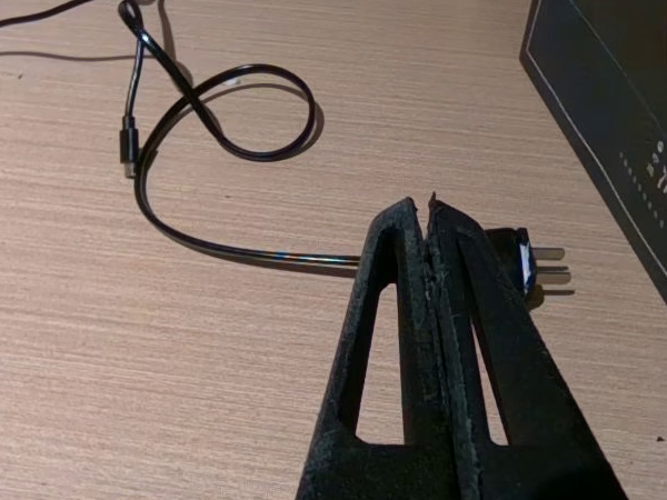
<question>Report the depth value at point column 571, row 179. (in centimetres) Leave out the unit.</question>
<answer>34.1</answer>
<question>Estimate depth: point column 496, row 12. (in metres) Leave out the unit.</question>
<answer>0.445</answer>
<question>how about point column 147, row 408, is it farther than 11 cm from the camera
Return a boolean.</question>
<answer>True</answer>
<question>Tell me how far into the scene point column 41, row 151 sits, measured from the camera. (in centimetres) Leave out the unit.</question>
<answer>35.5</answer>
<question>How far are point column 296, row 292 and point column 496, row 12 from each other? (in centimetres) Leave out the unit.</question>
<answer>25.3</answer>
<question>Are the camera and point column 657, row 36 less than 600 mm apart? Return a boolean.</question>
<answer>True</answer>
